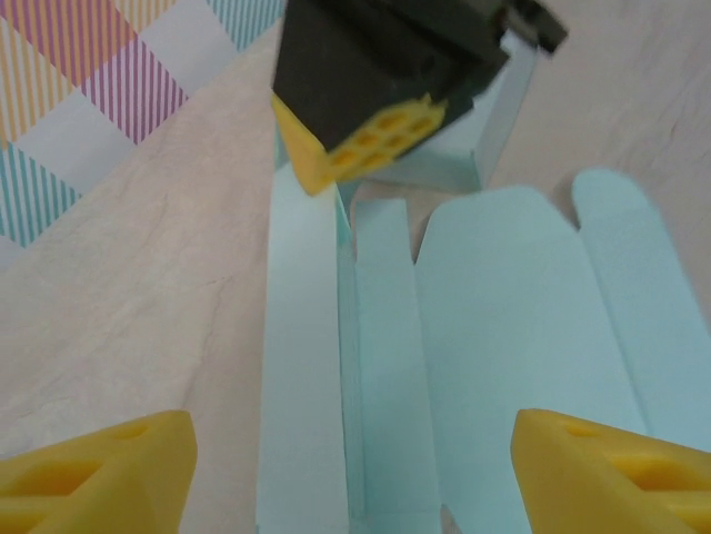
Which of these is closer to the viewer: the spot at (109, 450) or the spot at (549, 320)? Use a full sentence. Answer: The spot at (109, 450) and the spot at (549, 320) differ in depth, and the closer of them is the spot at (109, 450).
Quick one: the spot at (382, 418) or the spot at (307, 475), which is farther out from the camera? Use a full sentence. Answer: Comparing the spot at (382, 418) and the spot at (307, 475), the more distant object is the spot at (382, 418).
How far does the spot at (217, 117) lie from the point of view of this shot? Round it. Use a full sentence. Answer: The distance between the lens and the spot at (217, 117) is 48 centimetres.
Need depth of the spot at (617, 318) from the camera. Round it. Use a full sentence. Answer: From the viewpoint of this photo, the spot at (617, 318) is 24 centimetres away.
